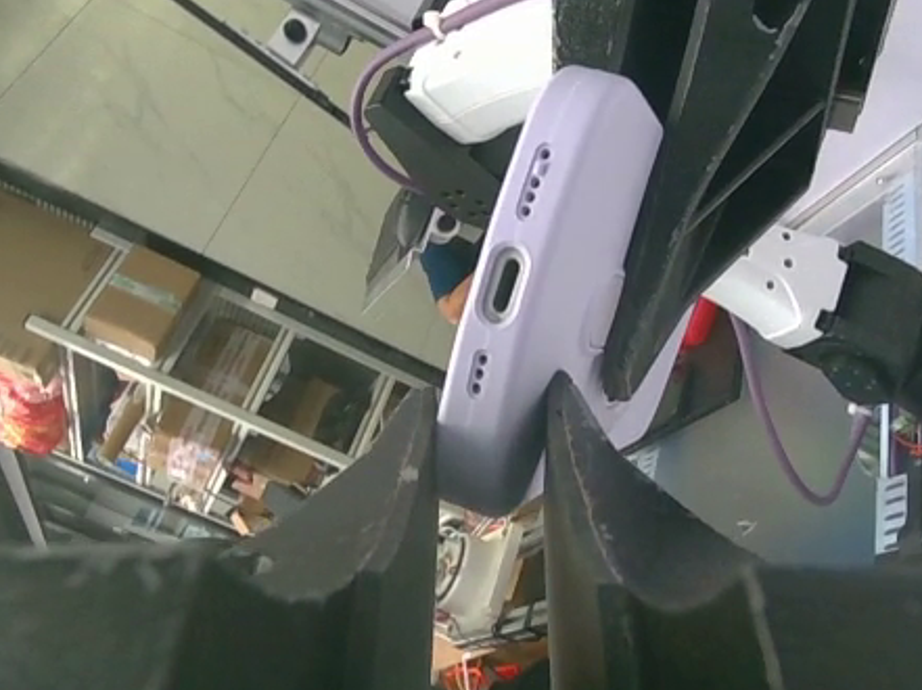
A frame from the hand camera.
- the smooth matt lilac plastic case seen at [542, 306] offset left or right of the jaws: 0.8 cm to the right
